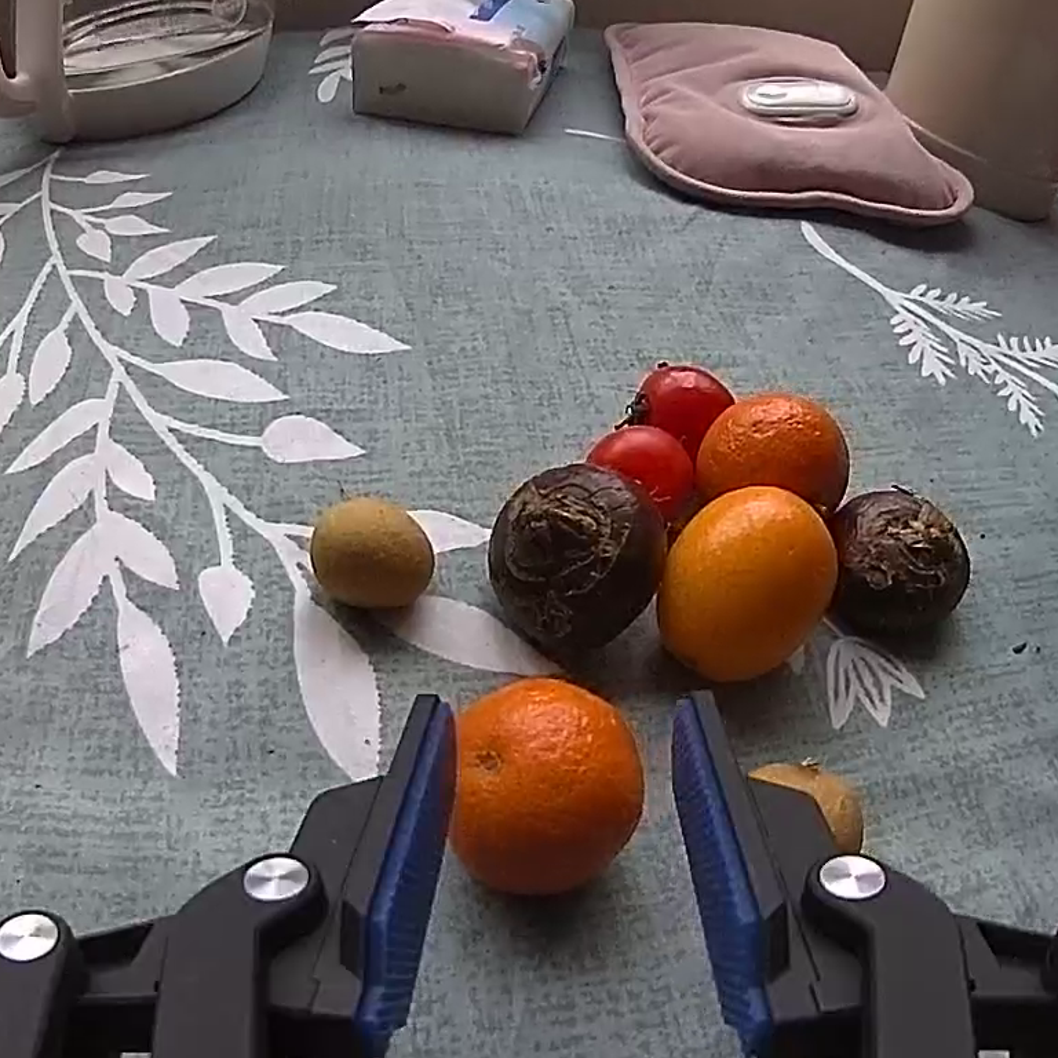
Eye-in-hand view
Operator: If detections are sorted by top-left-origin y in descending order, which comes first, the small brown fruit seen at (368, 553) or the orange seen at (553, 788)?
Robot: the orange
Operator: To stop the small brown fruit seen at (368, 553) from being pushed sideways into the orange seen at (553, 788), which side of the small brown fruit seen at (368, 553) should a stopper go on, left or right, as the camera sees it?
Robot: right
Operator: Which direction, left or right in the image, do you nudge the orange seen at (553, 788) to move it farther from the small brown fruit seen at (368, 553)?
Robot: right
